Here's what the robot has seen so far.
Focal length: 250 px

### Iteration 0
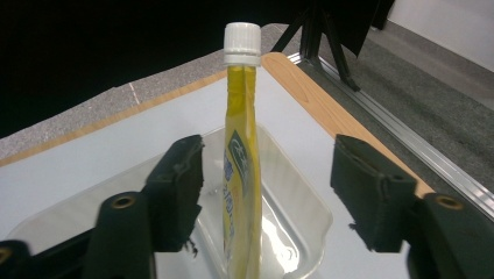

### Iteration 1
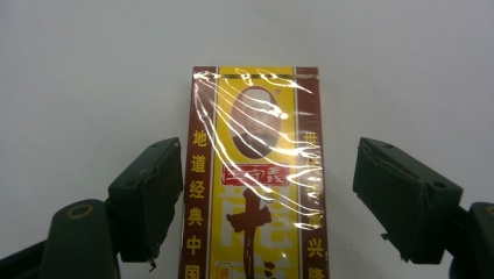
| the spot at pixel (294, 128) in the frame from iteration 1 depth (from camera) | 10.7 centimeters |
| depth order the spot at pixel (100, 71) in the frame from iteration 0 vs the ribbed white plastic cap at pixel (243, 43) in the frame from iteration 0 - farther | the spot at pixel (100, 71) in the frame from iteration 0 |
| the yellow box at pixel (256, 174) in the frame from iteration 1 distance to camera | 10.3 centimeters |
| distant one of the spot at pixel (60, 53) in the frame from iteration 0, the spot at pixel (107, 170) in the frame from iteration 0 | the spot at pixel (60, 53) in the frame from iteration 0 |
